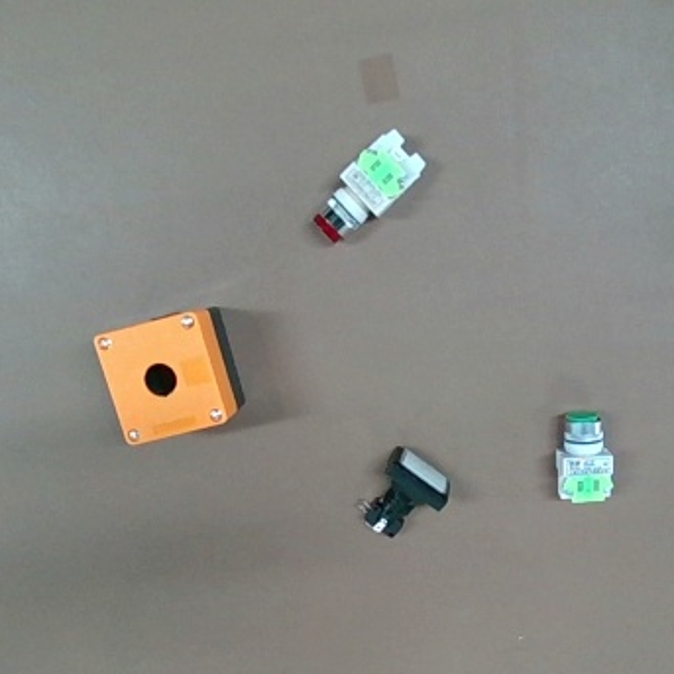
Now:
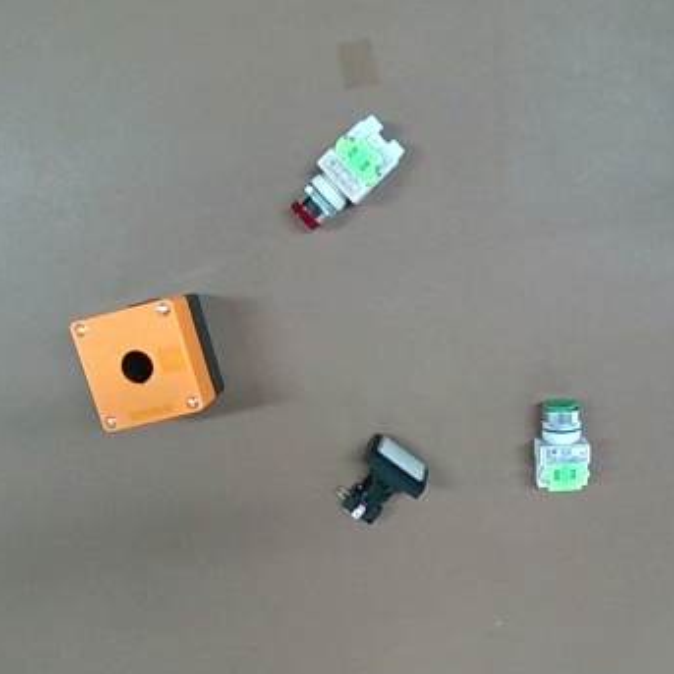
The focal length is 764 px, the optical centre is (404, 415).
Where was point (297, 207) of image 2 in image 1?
[320, 220]
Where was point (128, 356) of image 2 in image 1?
[151, 369]
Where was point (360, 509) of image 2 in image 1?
[382, 523]
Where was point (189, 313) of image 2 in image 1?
[212, 326]
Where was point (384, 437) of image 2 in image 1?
[406, 449]
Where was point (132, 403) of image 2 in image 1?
[155, 416]
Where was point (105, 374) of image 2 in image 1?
[128, 387]
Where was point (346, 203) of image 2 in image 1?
[369, 216]
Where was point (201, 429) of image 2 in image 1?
[223, 442]
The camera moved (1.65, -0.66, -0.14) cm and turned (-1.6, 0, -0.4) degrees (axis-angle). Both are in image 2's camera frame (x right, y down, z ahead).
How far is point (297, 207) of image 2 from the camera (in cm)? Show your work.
Same point in image 1: (320, 220)
Lens distortion: small
Without the rotation = (320, 220) rotated by (1.6, 0, 0.4) degrees = (321, 197)
Disparity in x = 321 - 297 = 24 px
Pixels from centre = 321 - 404 = -83 px
Depth = (focal length · move right - pixels from centre · move ahead) / disparity = (764 · 1.65 - (-83) · (-0.14)) / 24 = (1260.6 - 11.62) / 24 = 1248.98 / 24 = 52.0 cm
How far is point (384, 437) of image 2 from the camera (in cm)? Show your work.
Same point in image 1: (406, 449)
Lens distortion: small
Without the rotation = (406, 449) rotated by (1.6, 0, 0.4) degrees = (406, 428)
Disparity in x = 406 - 384 = 22 px
Pixels from centre = 406 - 404 = 2 px
Depth = (focal length · move right - pixels from centre · move ahead) / disparity = (764 · 1.65 - 2 · (-0.14)) / 22 = (1260.6 - (-0.28)) / 22 = 1260.88 / 22 = 57.3 cm
